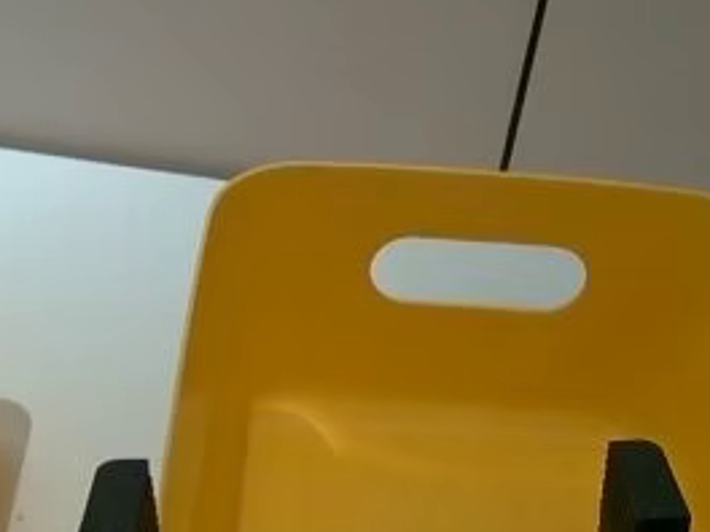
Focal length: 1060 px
Please identify which of the spot at pixel <657, 146> and the spot at pixel <673, 385> is nearest the camera.
the spot at pixel <673, 385>
How far is the spot at pixel <426, 114> from me, looking through this camera?
about 0.528 metres
Depth reading at the spot at pixel <205, 353>?
about 0.354 metres
How far does the camera sit from the spot at pixel <646, 519>?
about 0.161 metres
The spot at pixel <205, 353> to the spot at pixel <385, 181>, how far?
about 0.088 metres
